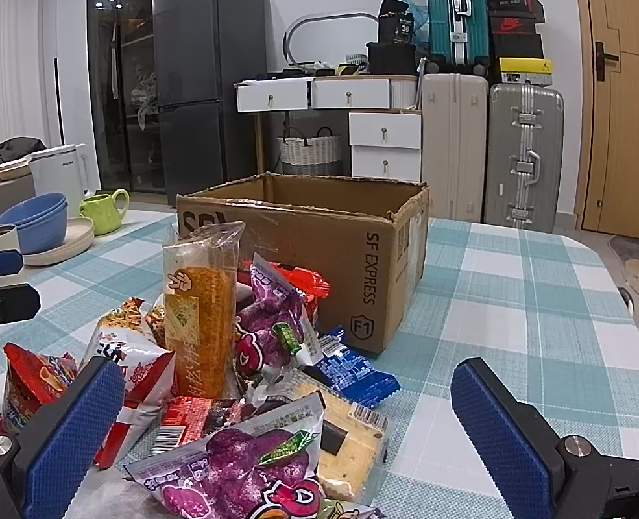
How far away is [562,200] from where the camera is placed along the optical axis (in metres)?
2.077

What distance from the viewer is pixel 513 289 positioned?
1.406ft

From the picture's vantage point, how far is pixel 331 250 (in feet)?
0.995

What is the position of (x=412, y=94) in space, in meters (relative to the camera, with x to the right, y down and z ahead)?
(0.471, -0.812, 1.819)

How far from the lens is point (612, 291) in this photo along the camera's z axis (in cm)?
40.2

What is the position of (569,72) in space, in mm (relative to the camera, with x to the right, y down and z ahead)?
(1462, -1049, 1766)

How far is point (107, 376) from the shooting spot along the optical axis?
0.096 meters

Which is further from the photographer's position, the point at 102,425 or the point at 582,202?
the point at 582,202

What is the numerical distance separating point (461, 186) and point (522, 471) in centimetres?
194.9

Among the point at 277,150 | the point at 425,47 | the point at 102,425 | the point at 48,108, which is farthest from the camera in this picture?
the point at 48,108

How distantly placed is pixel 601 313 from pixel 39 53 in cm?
434.3

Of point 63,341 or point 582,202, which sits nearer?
point 63,341

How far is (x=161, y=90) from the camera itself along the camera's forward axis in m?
2.320

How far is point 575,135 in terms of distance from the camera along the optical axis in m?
1.900

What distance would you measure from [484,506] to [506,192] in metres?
1.834

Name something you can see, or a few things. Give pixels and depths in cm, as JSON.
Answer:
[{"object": "purple candy bag", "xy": [250, 490], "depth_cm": 14.6}, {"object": "cracker pack", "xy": [354, 444], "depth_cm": 21.0}, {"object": "green mug", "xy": [104, 211], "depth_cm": 92.7}]

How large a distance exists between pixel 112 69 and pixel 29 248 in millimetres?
2569

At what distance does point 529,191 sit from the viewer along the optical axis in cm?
170.7
